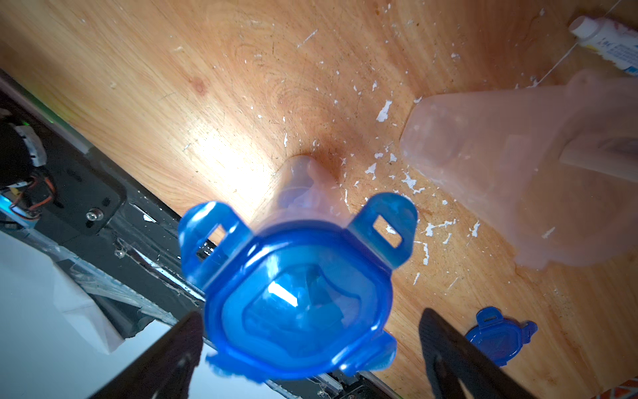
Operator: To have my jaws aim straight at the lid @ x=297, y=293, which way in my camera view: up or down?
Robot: up
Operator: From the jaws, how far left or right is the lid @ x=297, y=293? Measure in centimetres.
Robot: left by 0.7 centimeters
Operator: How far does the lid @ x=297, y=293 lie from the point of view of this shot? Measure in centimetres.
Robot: 9.4 centimeters
